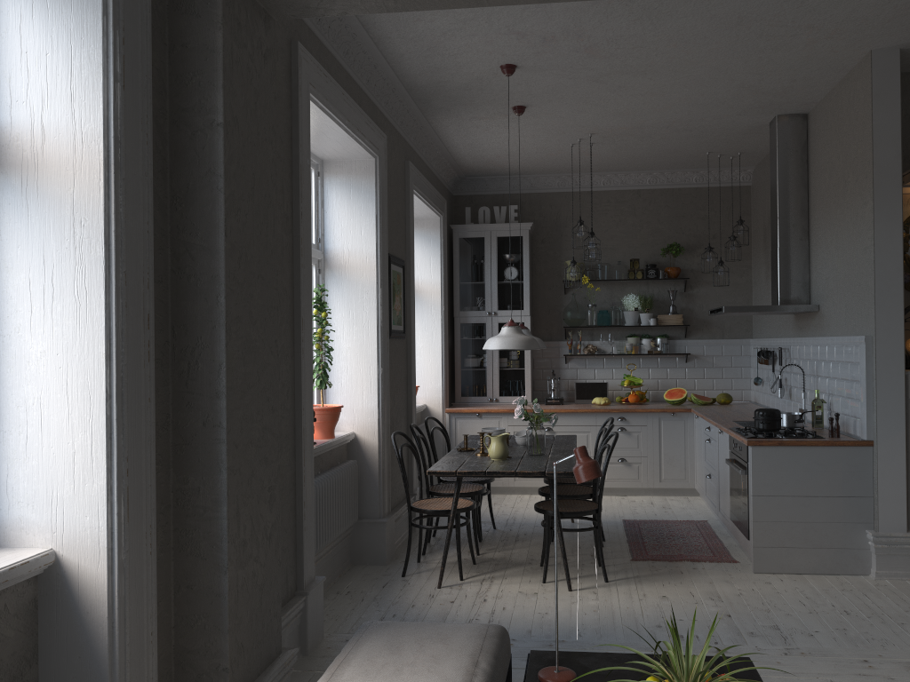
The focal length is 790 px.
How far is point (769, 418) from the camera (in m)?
5.194
